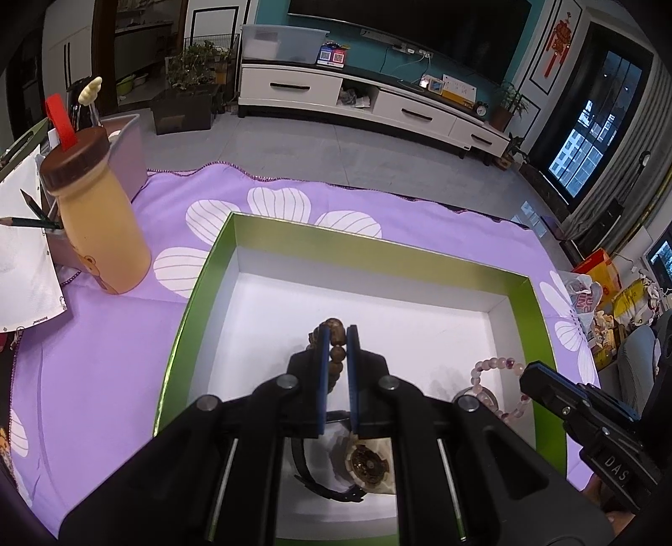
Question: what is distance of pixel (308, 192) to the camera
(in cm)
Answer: It's 31.3 cm away.

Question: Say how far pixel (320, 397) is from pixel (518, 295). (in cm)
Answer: Approximately 23.6 cm.

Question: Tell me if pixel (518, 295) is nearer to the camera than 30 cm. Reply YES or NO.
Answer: YES.

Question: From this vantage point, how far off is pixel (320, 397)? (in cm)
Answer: Looks like 7.5 cm.

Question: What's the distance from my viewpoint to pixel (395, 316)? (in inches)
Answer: 9.1 in from the camera.

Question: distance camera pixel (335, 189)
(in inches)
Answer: Its depth is about 13.0 in.

